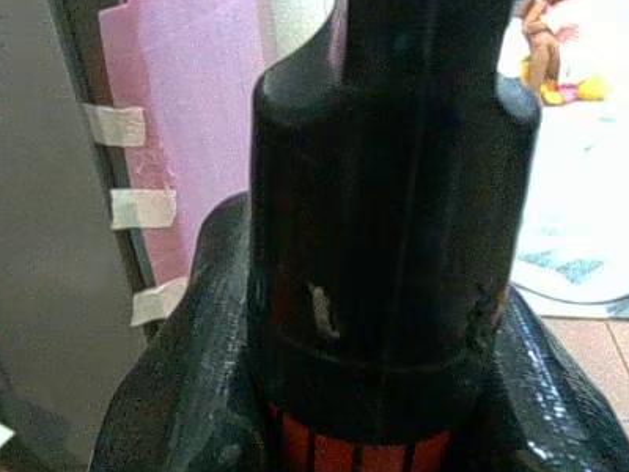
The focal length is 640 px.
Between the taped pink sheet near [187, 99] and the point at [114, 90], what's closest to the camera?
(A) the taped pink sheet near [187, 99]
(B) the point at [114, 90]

(B) the point at [114, 90]

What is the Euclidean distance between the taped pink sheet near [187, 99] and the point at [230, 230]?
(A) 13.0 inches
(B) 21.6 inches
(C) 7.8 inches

(B) 21.6 inches

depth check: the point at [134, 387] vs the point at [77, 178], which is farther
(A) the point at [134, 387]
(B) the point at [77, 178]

(B) the point at [77, 178]

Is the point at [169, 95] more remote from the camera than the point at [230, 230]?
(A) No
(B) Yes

(B) Yes

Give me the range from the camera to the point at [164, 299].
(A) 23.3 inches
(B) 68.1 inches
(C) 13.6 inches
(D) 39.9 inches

(A) 23.3 inches

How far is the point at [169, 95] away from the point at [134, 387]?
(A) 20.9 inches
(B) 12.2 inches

(A) 20.9 inches

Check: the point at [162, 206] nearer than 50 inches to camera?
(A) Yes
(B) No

(A) Yes

